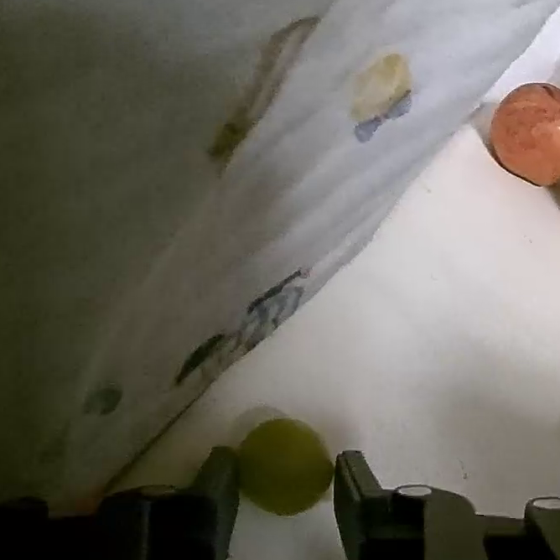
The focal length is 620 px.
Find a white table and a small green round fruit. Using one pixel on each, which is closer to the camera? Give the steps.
White table: at (412, 321), depth ~ 23.8 cm
Small green round fruit: at (286, 465), depth ~ 16.0 cm
Depths: 16.0 < 23.8
Answer: small green round fruit
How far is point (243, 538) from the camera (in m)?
0.159
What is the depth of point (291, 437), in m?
0.163
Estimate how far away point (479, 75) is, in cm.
13.6
